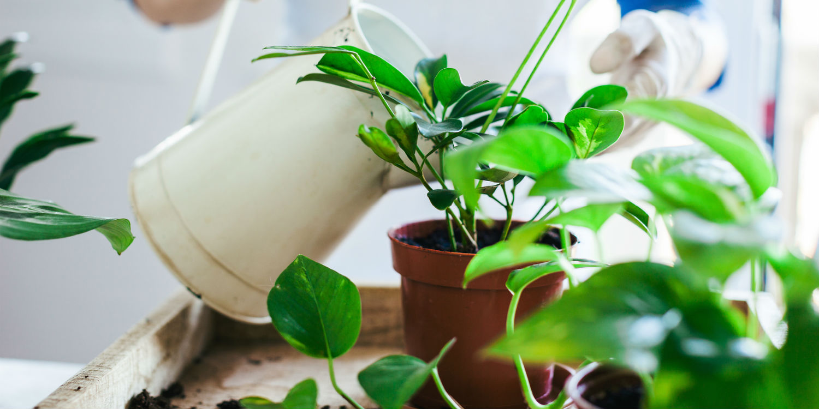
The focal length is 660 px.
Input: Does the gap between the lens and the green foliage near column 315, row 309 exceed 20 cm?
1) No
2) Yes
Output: 2
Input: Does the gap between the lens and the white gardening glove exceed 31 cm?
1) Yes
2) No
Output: 1
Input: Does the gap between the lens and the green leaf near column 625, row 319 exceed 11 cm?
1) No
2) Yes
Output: 2
